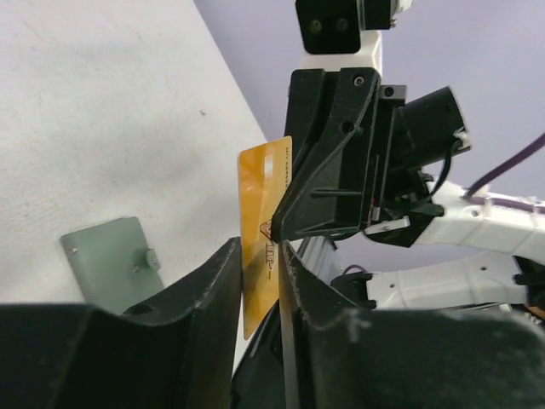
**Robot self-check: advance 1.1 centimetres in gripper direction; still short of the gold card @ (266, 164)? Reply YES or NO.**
YES.

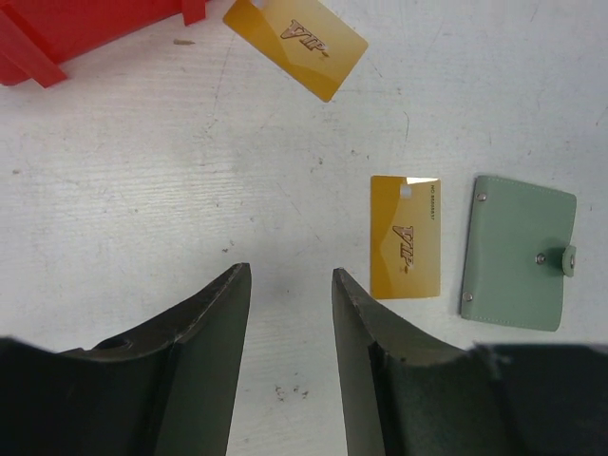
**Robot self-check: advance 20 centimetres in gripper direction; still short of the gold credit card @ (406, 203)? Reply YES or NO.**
NO.

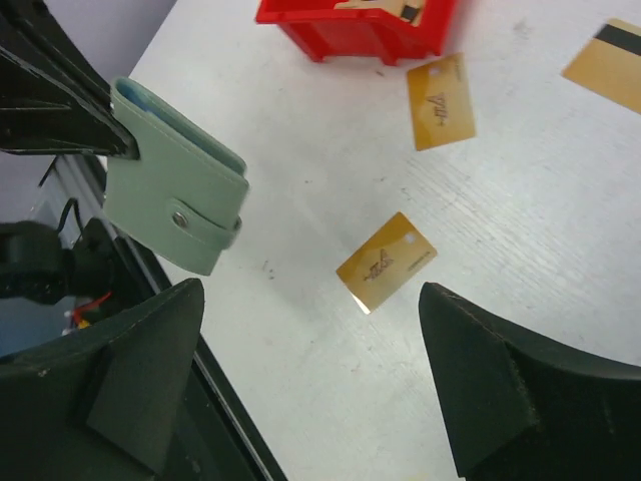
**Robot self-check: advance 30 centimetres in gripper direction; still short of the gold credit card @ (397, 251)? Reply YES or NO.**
NO.

